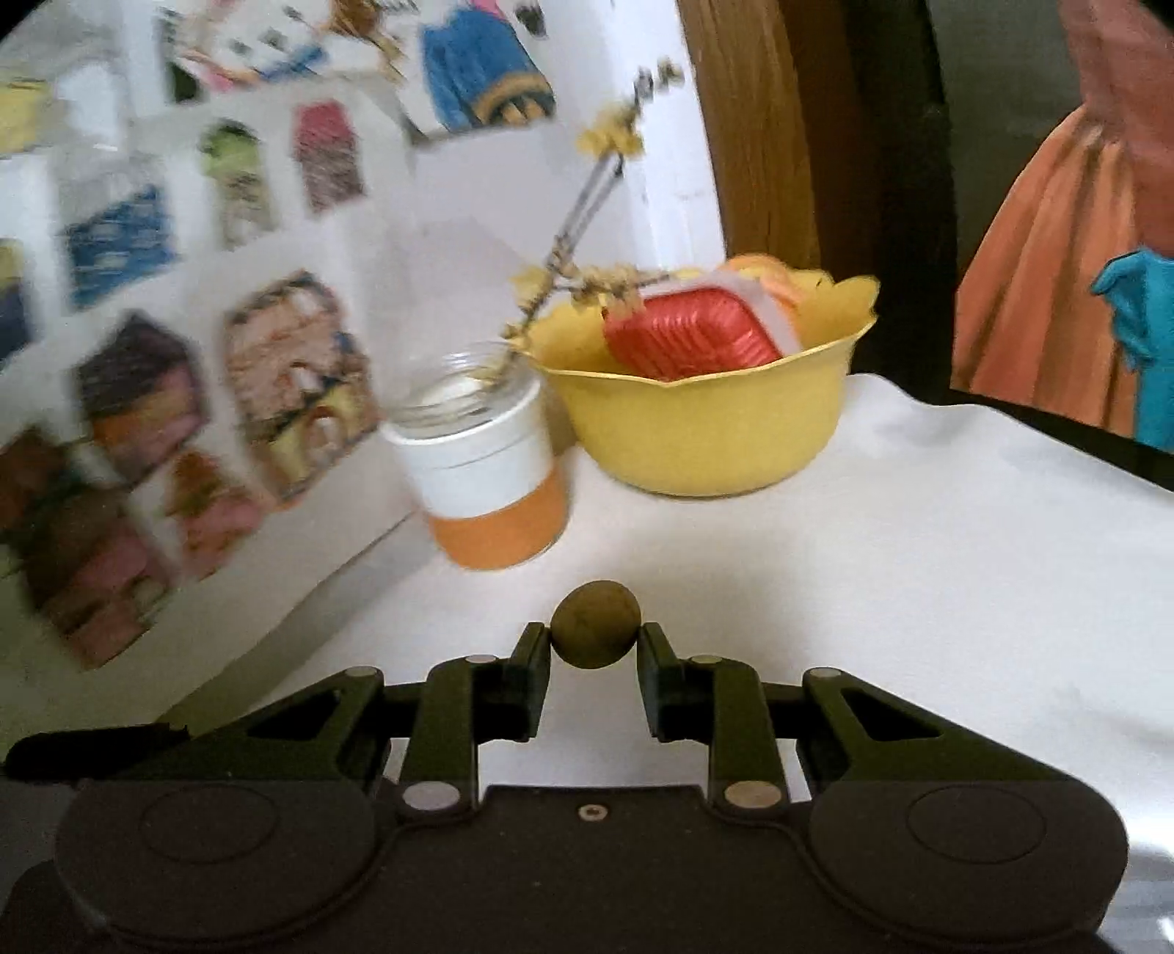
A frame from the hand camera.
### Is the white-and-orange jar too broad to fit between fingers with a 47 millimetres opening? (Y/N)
Y

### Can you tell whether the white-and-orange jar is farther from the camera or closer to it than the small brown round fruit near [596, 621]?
farther

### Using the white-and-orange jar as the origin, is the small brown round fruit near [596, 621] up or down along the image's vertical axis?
down

